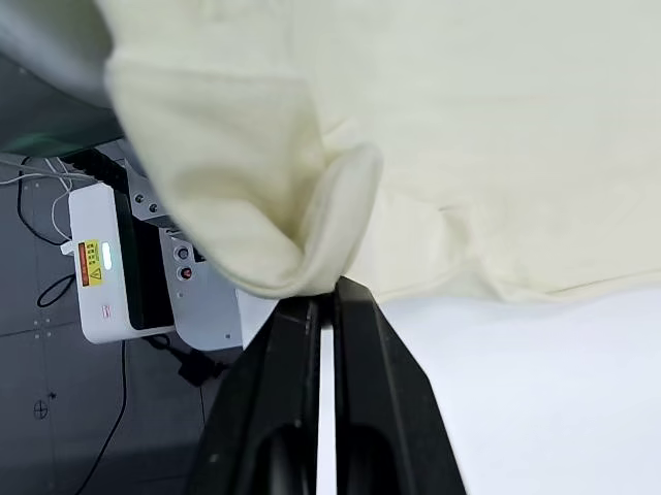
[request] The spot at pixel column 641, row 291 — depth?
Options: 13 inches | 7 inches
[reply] 7 inches
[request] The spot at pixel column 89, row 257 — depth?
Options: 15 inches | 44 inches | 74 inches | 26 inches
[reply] 26 inches
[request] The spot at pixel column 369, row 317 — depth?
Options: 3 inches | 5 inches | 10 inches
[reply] 3 inches
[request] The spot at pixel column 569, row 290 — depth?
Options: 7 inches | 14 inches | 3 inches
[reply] 7 inches
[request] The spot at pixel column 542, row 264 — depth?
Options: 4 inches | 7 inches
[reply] 7 inches
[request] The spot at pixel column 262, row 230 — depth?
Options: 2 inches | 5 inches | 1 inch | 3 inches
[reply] 3 inches
